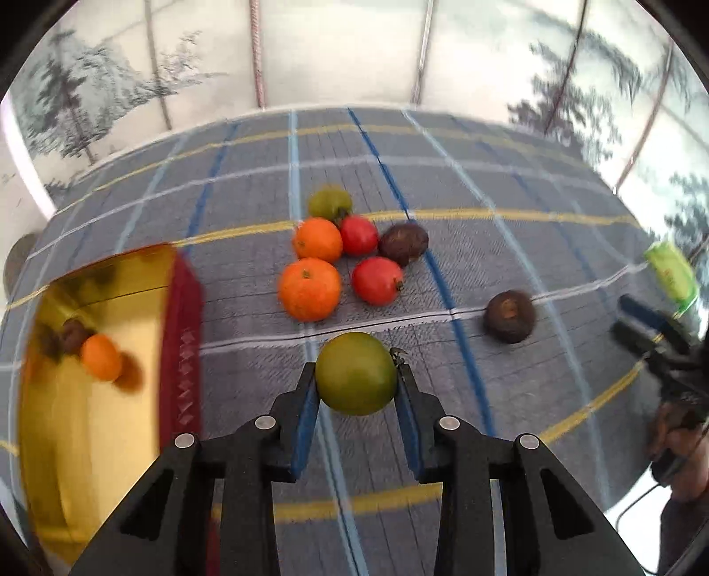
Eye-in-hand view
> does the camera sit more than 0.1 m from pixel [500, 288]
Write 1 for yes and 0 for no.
1
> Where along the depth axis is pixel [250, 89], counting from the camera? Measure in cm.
61.0 cm
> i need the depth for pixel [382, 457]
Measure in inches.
5.3 in
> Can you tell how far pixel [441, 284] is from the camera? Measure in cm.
20.2 cm
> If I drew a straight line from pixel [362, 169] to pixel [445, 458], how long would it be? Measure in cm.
29.2 cm
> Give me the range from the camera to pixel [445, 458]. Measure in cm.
6.6 cm
